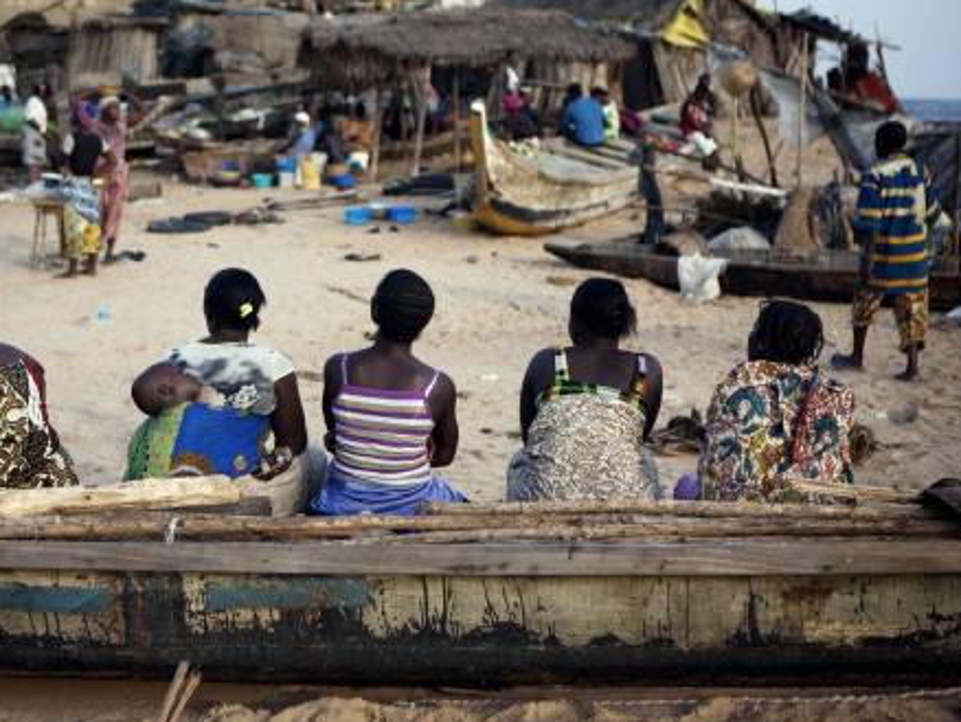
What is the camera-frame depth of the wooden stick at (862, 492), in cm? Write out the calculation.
Edge pixels: (790, 489), (919, 500)
Physical span parallel to the image plane ≈ 39.0 cm
Span in the image = √((919 - 790)² + (500 - 489)²) = 129 px
Focal length ≈ 1030 px
Distance = focal length · physical span / span in the image = 1030 · 39.0 / 129 = 311.4 cm
